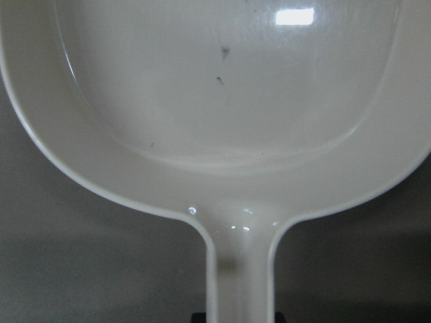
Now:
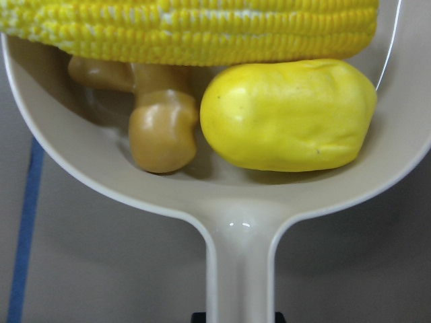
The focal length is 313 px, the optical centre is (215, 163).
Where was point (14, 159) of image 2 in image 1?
out of view
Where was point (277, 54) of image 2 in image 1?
out of view
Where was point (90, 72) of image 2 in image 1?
out of view
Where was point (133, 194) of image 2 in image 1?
moved
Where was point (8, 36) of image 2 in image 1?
out of view
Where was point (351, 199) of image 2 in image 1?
moved
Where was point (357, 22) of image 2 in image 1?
out of view
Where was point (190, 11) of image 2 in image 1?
out of view
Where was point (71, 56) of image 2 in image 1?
out of view
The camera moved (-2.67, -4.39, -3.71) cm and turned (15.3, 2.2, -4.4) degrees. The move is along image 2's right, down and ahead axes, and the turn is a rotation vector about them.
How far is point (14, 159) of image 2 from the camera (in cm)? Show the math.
In image 1: out of view, so can't triangulate
Depth by eye ≈ 23.0 cm
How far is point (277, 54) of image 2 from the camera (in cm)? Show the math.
In image 1: out of view, so can't triangulate
Depth by eye ≈ 15.0 cm
